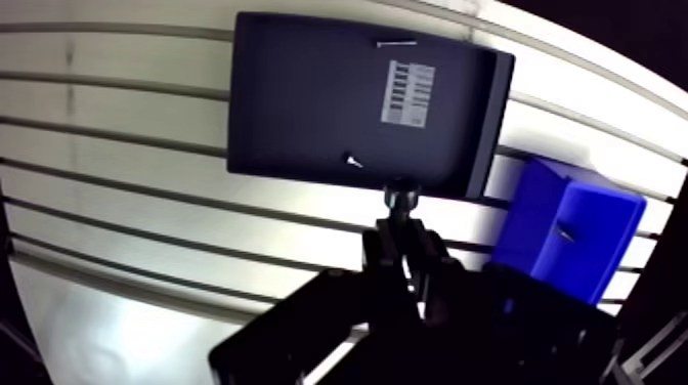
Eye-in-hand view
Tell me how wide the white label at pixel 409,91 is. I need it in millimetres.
Maybe 37 millimetres.
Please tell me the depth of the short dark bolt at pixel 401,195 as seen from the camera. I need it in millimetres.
Depth: 164 millimetres.
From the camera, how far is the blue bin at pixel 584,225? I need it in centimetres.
Estimated at 33.6 centimetres.
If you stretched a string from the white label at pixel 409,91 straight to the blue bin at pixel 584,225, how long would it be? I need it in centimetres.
Looks like 22.8 centimetres.
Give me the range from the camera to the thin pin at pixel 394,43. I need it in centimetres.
Estimated at 27.7 centimetres.
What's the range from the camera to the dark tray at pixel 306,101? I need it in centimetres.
30.3 centimetres or so.
